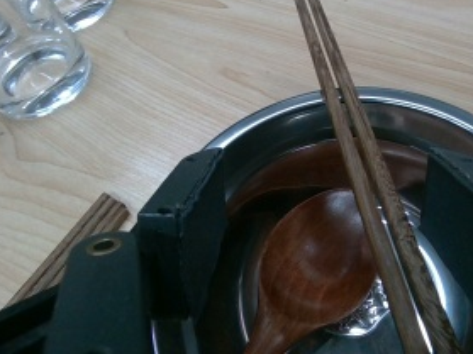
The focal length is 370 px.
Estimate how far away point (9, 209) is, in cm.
19.2
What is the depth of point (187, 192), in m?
0.075
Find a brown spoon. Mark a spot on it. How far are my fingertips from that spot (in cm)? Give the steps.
Where the fingertips would meet: at (321, 172), depth: about 11.2 cm
Brown spoon: at (316, 275), depth: about 13.0 cm
Forward = object depth - fingertip depth = 13.0 - 11.2 = 1.8 cm
Right of the fingertips: about 0.0 cm
Down from the fingertips: about 3.7 cm
Distance = sqrt(forward^2 + right^2 + down^2) = sqrt(1.8^2 + 0.0^2 + 3.7^2) = 4.1 cm
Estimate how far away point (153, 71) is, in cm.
23.6
